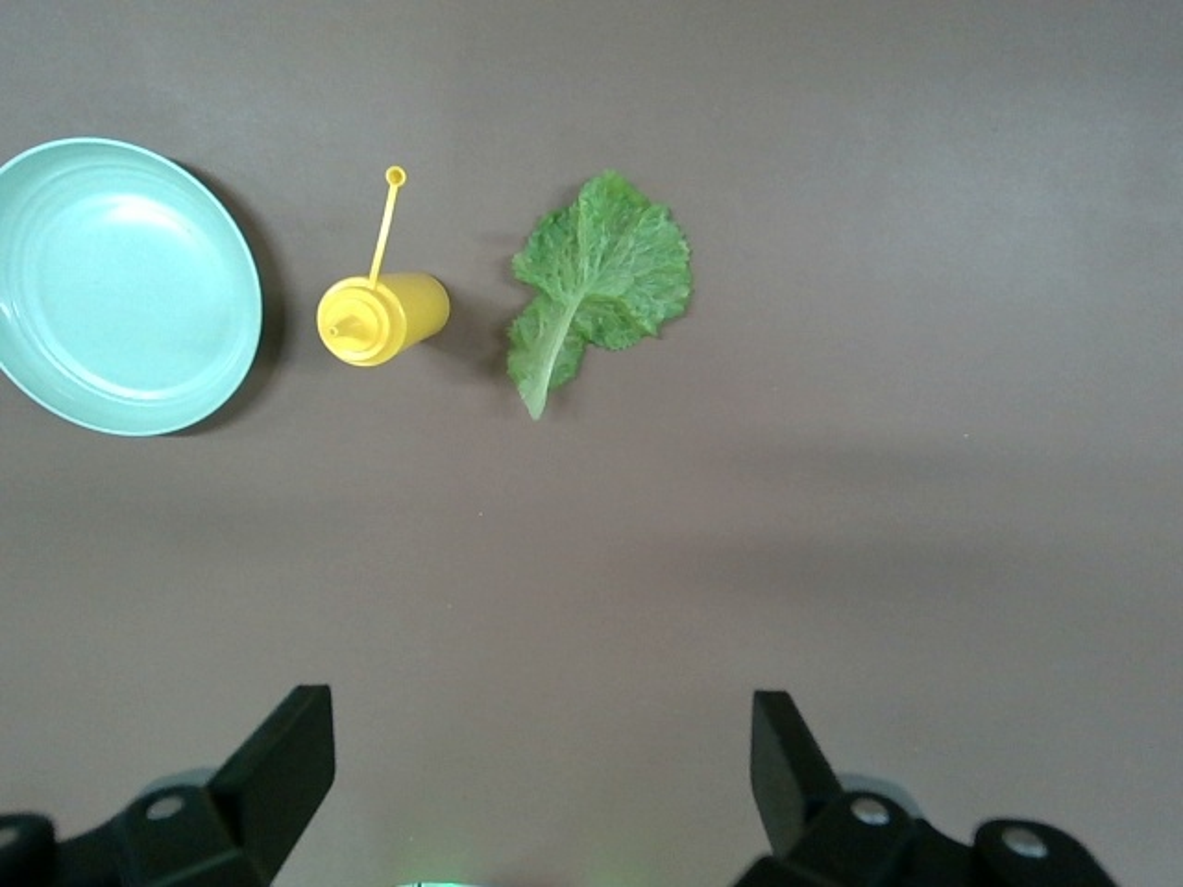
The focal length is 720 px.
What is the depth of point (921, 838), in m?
0.101
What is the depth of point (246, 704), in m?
0.596
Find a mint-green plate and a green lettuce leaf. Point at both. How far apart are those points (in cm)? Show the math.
Mint-green plate: at (130, 278), depth ~ 50.1 cm
Green lettuce leaf: at (605, 259), depth ~ 49.3 cm
Gap in the image plane ~ 33.6 cm
Depth gap = 50.1 - 49.3 = 0.8 cm
Total distance = sqrt(gap in the image plane**2 + depth gap**2) = sqrt(33.6**2 + 0.8**2) = 33.6 cm
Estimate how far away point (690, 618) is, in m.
0.585
